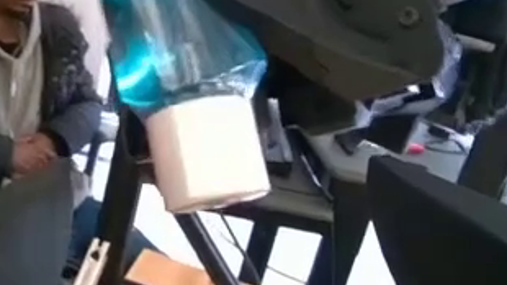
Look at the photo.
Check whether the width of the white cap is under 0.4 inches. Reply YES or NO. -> NO
